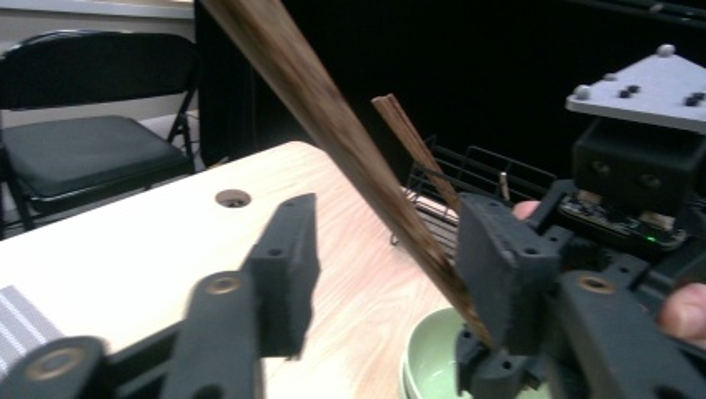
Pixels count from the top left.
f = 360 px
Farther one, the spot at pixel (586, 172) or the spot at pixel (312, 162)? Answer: spot at pixel (312, 162)
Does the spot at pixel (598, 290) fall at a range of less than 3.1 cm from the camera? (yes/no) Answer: No
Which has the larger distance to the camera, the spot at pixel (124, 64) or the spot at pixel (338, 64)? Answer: spot at pixel (338, 64)
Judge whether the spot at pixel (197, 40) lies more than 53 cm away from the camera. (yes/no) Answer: Yes
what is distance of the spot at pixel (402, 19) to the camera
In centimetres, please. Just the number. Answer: 109.9
